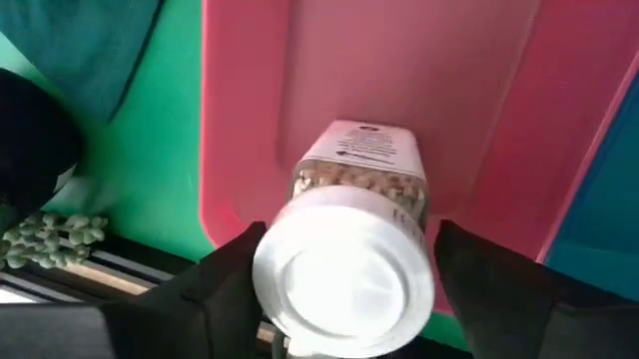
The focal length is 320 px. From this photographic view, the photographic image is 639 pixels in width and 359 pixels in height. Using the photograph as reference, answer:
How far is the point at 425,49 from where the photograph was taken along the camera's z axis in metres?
0.153

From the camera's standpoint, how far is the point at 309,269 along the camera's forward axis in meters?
0.080

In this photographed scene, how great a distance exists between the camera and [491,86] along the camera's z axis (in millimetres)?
154

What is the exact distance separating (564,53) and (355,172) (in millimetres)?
117

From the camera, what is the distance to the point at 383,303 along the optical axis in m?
0.079

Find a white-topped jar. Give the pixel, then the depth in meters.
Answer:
[348,264], 0.077 meters

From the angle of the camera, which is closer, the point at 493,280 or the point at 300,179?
the point at 493,280

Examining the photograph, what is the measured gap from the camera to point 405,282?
0.077m

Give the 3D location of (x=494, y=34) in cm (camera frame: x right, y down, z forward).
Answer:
(7.8, -6.8, 14.6)

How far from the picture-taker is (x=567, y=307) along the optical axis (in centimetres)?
5.5

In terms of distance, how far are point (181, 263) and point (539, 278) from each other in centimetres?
22.6

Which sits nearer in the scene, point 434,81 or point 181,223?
point 434,81

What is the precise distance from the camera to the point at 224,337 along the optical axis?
0.219 ft

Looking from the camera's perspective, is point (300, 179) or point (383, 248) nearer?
point (383, 248)

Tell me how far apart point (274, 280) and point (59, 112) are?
20.4cm

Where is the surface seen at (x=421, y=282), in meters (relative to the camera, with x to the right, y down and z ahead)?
(0.024, 0.024, 0.077)

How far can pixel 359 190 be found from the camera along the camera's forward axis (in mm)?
83

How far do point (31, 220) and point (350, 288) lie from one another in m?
0.221
